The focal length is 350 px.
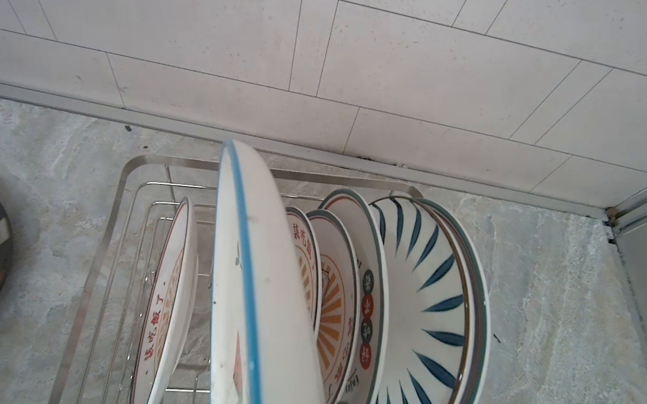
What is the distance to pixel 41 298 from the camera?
35.1cm

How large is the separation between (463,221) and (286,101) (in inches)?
11.66

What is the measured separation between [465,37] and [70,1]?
44.2cm

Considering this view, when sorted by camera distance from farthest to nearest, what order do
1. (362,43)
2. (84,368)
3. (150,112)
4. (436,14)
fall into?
(150,112), (362,43), (436,14), (84,368)

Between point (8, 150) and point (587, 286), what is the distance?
2.590 feet

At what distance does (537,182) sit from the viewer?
1.903 feet

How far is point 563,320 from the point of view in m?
0.47

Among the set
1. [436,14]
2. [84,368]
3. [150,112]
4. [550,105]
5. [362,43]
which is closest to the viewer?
[84,368]

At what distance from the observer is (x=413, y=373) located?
254 millimetres

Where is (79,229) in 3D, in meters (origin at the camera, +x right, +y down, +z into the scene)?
(-0.289, 0.031, 0.396)

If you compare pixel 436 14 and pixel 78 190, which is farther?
pixel 78 190

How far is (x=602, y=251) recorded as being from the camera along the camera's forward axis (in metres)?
0.54

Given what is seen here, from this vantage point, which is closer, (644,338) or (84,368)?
(84,368)

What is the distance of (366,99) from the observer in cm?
47.6

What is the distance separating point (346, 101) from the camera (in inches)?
18.98

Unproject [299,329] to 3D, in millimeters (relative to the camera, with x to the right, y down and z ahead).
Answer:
(-5, 24, 70)

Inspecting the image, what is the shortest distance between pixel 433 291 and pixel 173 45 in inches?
15.63

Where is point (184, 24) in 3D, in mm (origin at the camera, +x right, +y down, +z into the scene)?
(-163, -191, 408)

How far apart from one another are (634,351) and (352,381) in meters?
0.46

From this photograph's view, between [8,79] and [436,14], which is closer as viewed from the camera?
[436,14]

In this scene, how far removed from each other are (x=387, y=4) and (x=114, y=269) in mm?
395

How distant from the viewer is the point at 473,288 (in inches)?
9.06

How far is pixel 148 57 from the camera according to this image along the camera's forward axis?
0.45 metres
